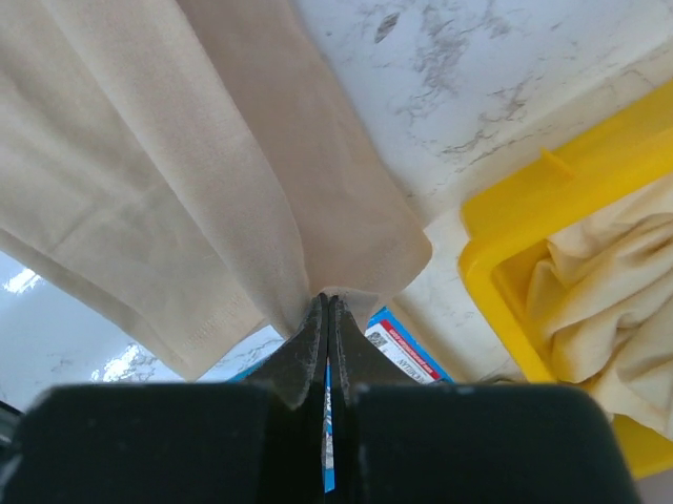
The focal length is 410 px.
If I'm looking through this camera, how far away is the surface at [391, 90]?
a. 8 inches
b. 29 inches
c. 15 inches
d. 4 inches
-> a. 8 inches
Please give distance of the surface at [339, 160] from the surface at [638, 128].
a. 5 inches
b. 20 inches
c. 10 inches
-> a. 5 inches
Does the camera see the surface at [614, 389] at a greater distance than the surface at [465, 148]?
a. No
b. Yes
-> b. Yes
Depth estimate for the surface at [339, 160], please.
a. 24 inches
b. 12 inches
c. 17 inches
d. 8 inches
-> d. 8 inches
